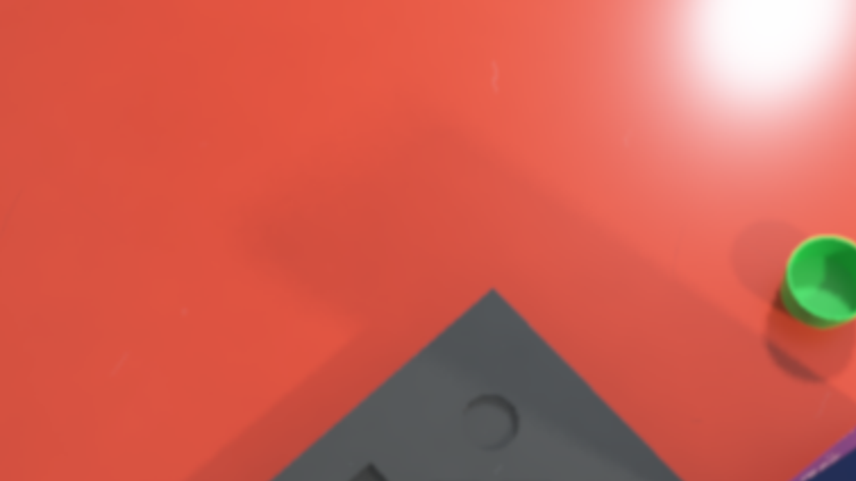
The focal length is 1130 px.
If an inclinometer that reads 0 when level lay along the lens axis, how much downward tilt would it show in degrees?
68 degrees.

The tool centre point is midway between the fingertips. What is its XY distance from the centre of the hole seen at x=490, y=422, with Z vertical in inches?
3.7 inches.

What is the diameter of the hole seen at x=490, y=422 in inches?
1.0 inches.

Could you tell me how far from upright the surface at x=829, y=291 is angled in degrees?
90 degrees.

